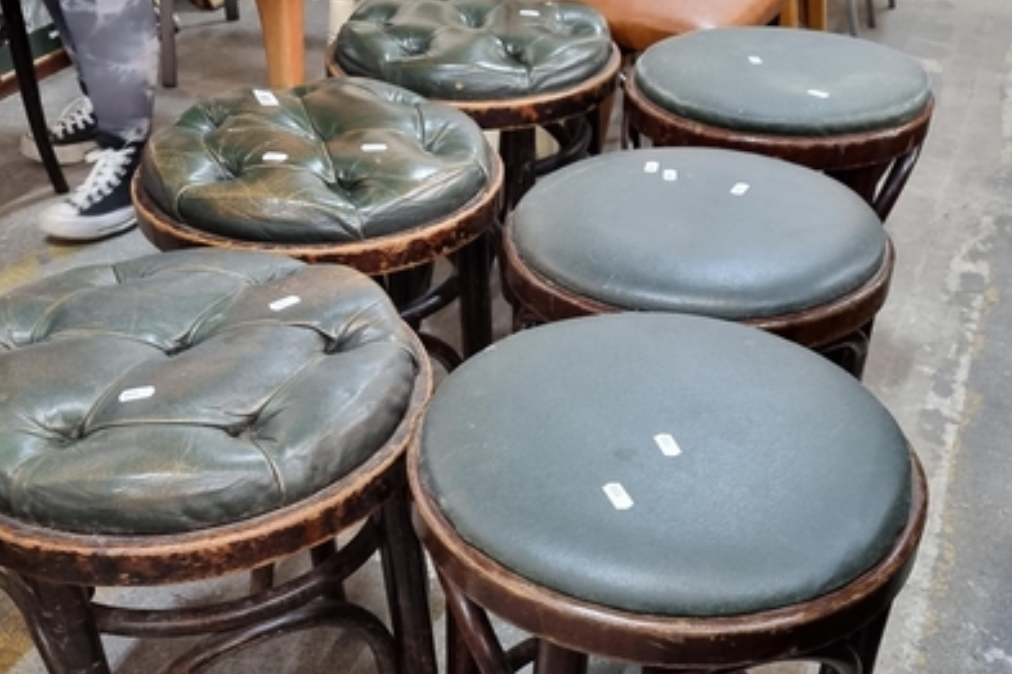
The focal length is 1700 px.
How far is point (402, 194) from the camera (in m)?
1.595
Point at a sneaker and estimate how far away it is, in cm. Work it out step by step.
Location: (99, 196)
Edges: (63, 237), (142, 145)
Size in pixels = √((142 − 63)² + (237 − 145)²) = 121 px
Actual size ≈ 19.8 cm
Distance = focal length × actual size / size in pixels = 1700 × 19.8 / 121 = 278.2 cm
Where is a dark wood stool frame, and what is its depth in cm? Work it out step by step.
Location: (215, 626)
Edges: (39, 646), (426, 590)
Size in pixels = √((426 − 39)² + (646 − 590)²) = 391 px
Actual size ≈ 31.3 cm
Distance = focal length × actual size / size in pixels = 1700 × 31.3 / 391 = 136.1 cm
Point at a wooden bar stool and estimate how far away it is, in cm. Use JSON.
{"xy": [660, 572], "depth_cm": 114.0}
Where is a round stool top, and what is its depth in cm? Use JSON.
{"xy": [171, 389], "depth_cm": 129.3}
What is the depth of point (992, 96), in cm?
344.2
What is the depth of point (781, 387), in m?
1.277
